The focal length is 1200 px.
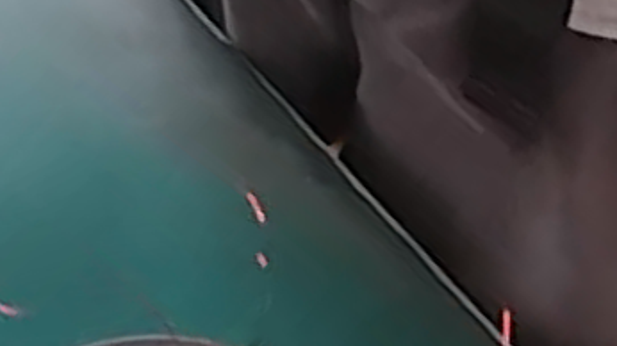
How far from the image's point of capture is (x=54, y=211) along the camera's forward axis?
510 millimetres

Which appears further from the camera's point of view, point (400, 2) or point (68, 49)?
point (68, 49)

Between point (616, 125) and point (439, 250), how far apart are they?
175mm

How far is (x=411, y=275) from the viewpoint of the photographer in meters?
0.504

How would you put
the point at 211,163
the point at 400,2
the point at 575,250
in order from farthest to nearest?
the point at 211,163 > the point at 575,250 > the point at 400,2

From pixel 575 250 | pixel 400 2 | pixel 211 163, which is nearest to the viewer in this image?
pixel 400 2

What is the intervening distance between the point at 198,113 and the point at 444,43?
171mm

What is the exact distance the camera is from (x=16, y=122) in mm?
519

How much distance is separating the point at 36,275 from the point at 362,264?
0.449 feet

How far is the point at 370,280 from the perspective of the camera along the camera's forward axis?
0.503 meters

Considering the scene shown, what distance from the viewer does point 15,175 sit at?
1.682ft

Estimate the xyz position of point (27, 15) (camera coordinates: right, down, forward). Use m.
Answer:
(-0.125, -0.070, 0.530)

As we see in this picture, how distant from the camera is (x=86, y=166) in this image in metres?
0.517

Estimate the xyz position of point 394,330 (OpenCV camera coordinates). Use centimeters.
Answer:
(3.5, 6.4, 49.2)

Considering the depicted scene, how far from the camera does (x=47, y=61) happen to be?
0.528m

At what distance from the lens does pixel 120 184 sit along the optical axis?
514 millimetres

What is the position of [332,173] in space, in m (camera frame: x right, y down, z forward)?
(0.010, 0.000, 0.523)

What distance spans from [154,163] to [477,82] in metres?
0.180

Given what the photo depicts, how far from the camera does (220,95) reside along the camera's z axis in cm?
52.7

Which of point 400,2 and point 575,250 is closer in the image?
point 400,2

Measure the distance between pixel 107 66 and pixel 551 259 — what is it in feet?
0.690

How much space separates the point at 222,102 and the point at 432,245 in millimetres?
115
